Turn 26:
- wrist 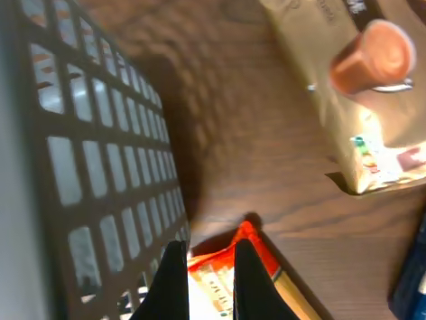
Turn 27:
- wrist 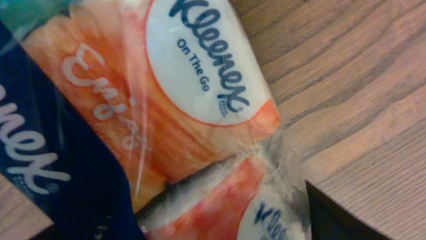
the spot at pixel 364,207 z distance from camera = 0.14m
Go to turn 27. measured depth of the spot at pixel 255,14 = 0.10m
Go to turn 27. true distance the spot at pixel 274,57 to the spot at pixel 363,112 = 0.06m
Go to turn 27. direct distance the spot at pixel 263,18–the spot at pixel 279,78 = 0.03m
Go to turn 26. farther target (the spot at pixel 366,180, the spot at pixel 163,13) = the spot at pixel 163,13
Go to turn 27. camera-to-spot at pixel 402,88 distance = 0.12m
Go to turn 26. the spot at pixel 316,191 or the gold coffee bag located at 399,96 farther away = the spot at pixel 316,191
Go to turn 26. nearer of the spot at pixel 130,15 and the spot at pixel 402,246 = the spot at pixel 402,246
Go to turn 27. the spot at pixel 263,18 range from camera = 0.10m
